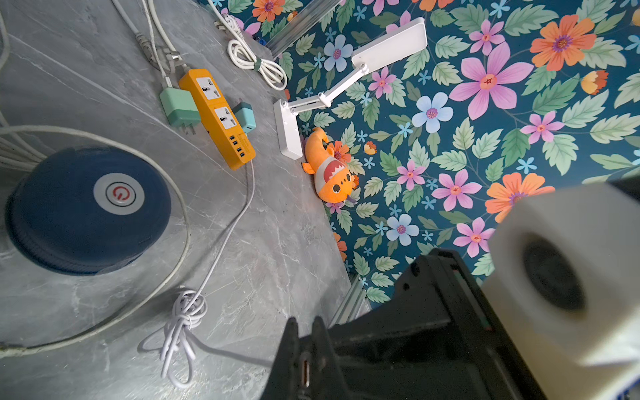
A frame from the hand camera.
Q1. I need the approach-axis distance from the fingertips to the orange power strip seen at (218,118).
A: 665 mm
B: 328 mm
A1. B

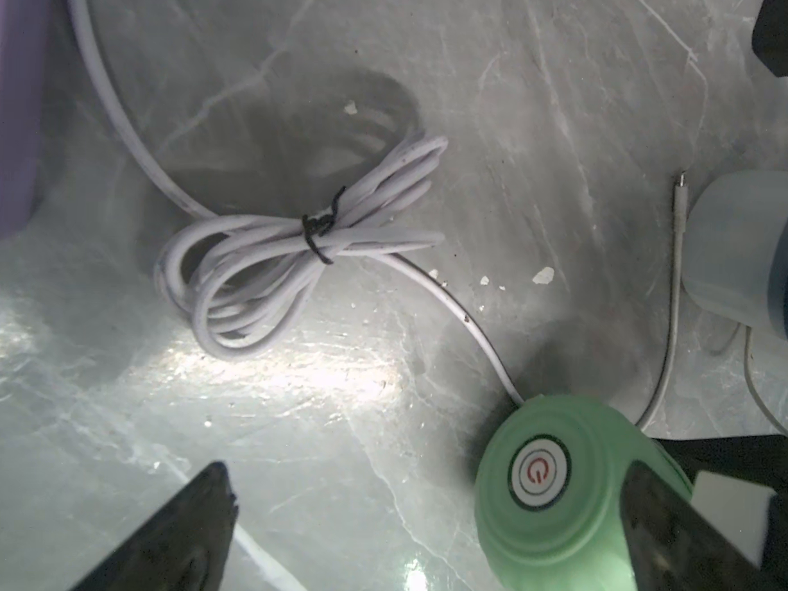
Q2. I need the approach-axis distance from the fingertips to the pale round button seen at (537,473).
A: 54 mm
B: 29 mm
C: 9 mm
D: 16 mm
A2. A

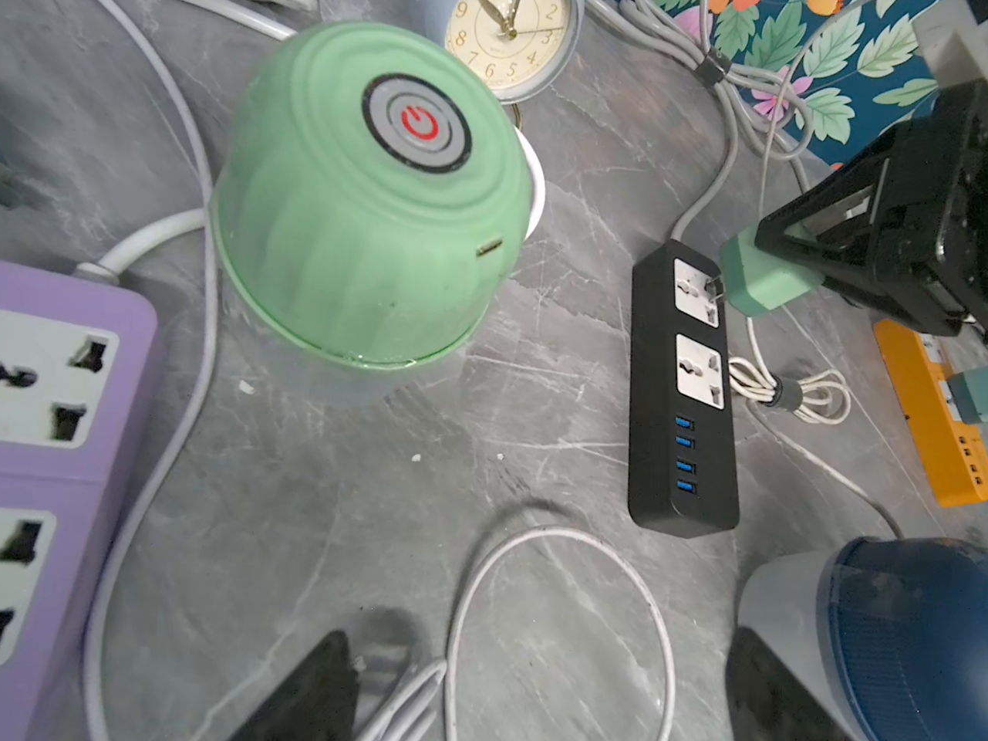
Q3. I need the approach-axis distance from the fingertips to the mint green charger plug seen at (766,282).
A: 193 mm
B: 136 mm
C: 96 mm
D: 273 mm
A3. A

